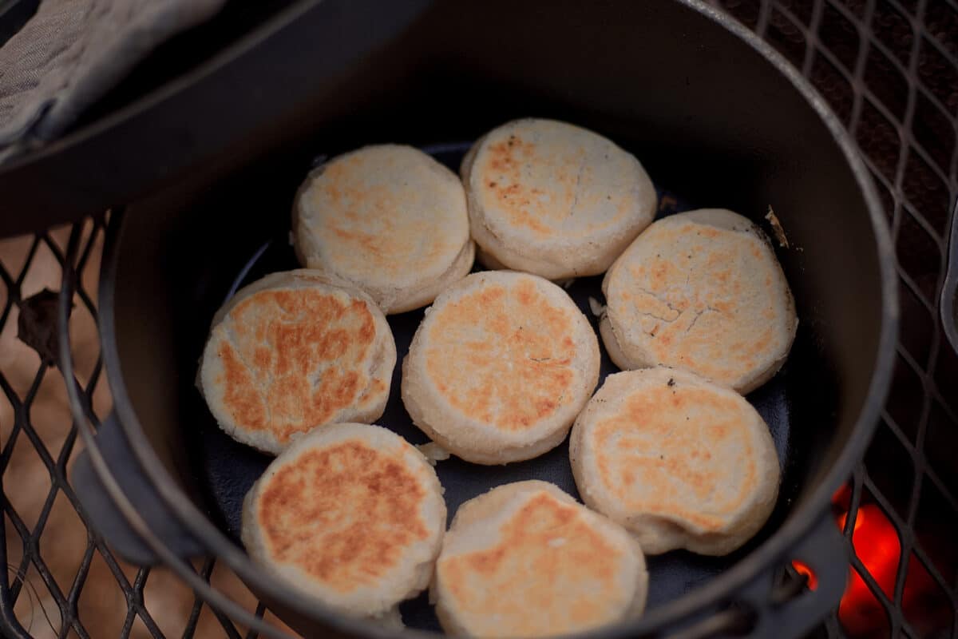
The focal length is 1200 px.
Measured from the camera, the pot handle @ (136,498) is 389 millimetres away.
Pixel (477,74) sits 538 millimetres from the camera.
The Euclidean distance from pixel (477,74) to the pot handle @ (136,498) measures 249 millimetres.
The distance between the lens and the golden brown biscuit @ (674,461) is 453 millimetres.
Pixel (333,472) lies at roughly 449 millimetres from the camera.
